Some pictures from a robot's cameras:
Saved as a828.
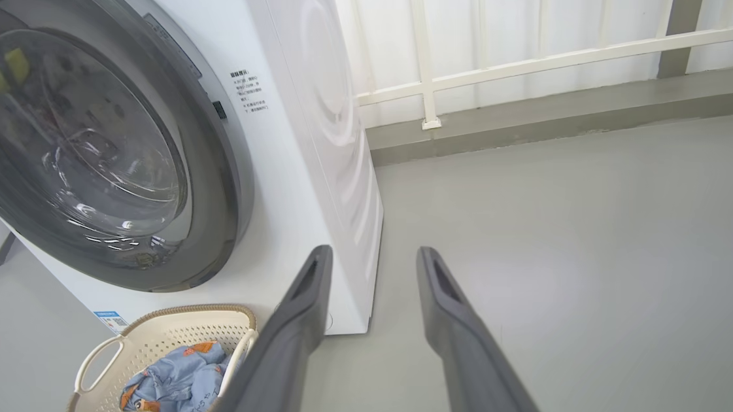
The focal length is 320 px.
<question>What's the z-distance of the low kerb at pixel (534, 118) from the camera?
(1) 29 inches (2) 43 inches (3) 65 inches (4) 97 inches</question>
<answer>2</answer>
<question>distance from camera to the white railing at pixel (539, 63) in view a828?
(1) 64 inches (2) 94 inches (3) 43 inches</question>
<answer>3</answer>
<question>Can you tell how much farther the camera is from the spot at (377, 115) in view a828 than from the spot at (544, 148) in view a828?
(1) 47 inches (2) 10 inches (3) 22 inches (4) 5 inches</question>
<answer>2</answer>
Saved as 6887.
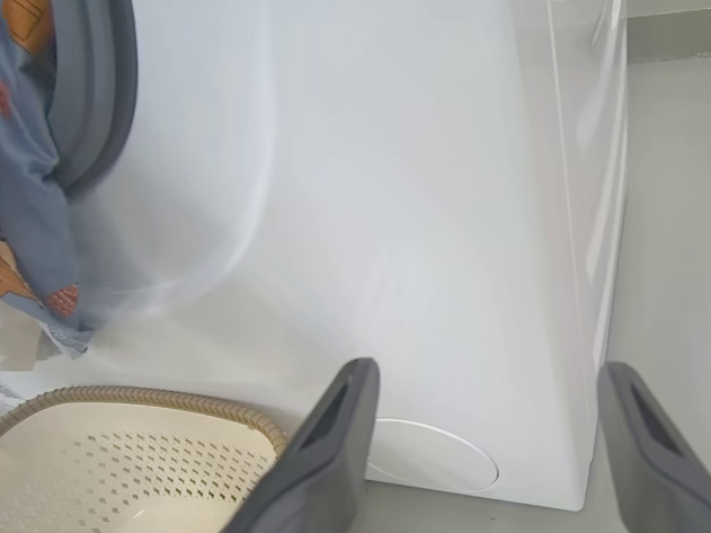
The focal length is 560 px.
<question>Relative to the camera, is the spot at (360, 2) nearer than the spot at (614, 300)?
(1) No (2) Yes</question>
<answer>2</answer>
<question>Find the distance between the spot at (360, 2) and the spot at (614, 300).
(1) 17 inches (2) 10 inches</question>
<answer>1</answer>
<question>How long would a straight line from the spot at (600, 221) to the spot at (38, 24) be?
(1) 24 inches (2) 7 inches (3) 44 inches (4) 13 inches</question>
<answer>4</answer>
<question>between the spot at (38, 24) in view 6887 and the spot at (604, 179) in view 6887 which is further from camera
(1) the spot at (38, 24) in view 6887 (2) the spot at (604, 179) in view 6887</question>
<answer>2</answer>
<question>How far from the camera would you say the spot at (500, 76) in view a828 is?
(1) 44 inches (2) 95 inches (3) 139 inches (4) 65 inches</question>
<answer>1</answer>
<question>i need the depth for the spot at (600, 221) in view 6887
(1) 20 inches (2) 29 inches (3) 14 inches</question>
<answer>3</answer>
